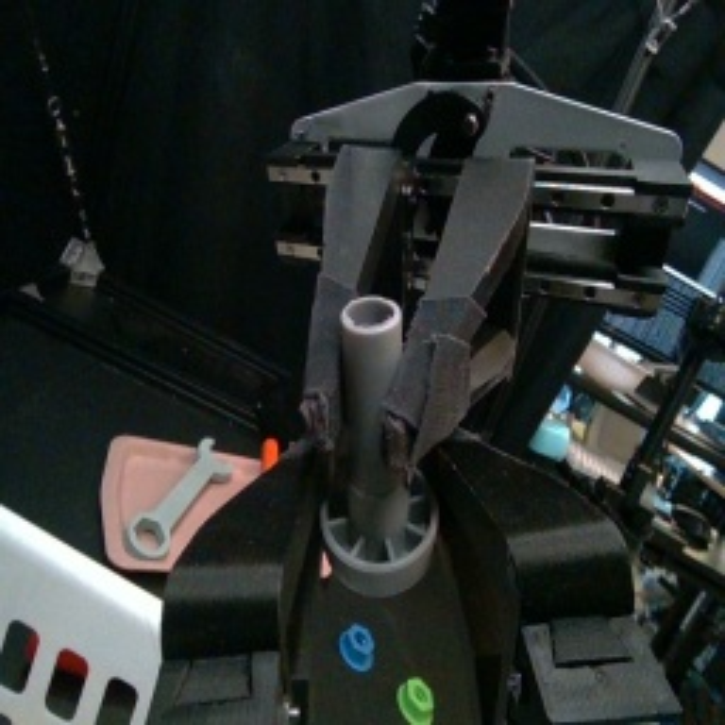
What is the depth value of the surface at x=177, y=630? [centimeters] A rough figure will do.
7 cm from the camera.
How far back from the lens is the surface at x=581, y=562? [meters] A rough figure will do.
0.07 m from the camera.
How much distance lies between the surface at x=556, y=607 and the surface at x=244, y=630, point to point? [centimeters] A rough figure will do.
Roughly 5 cm.
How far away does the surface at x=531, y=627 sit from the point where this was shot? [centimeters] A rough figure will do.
Roughly 7 cm.
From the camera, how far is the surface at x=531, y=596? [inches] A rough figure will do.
Around 3 in.
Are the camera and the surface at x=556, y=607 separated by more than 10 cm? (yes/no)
No
